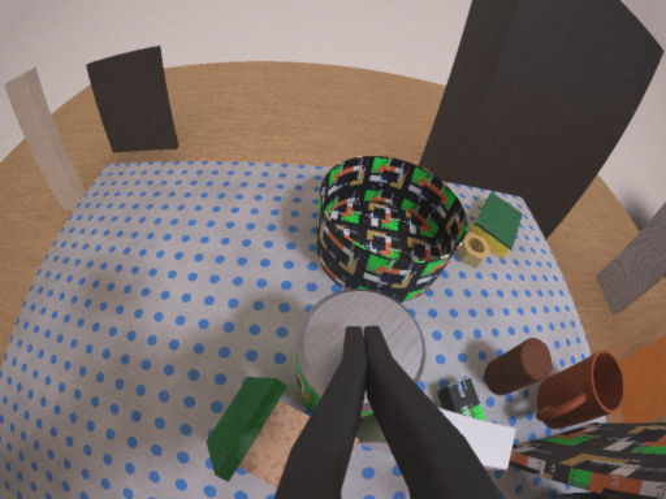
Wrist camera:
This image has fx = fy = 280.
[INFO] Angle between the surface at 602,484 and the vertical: 0°
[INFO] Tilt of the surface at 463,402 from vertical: 90°
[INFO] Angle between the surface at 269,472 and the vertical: 90°
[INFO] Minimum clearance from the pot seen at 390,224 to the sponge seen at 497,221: 0.060 metres
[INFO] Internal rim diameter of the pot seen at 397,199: 0.153 metres
